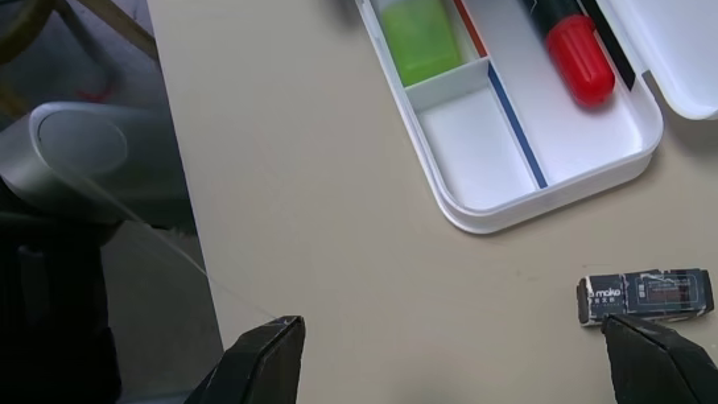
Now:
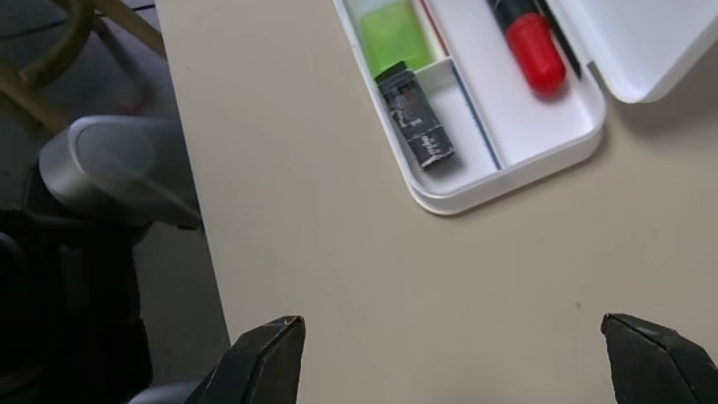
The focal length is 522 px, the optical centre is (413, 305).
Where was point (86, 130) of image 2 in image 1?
[49, 117]
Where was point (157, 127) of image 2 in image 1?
[129, 117]
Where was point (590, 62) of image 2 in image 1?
[645, 72]
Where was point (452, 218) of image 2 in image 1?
[486, 237]
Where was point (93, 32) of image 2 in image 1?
[54, 11]
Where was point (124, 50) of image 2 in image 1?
[88, 33]
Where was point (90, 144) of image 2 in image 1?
[54, 134]
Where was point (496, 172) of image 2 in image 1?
[540, 190]
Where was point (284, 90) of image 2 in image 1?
[292, 85]
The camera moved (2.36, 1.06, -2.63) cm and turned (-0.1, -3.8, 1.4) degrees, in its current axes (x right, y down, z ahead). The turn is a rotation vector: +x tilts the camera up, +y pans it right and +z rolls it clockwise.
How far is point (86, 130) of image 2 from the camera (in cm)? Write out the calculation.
In image 1: (49, 117)
Lens distortion: small
Corrected for the turn = (49, 117) rotated by (0.1, 3.8, -1.4) degrees = (94, 132)
Shift in x = 94 - 86 = 8 px, too small to triangulate
Depth ~ 40.9 cm
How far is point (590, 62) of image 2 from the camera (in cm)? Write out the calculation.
In image 1: (645, 72)
Lens distortion: small
Corrected for the turn = (645, 72) rotated by (0.1, 3.8, -1.4) degrees = (682, 57)
Shift in x = 682 - 590 = 92 px
Pixels from centre = 682 - 413 = 269 px
Depth = (focal length * move right - pixels from centre * move ahead) / shift = (522 * 2.36 - 269 * (-2.63)) / 92 = (1231.92 - (-707.47)) / 92 = 1939.39 / 92 = 21.1 cm
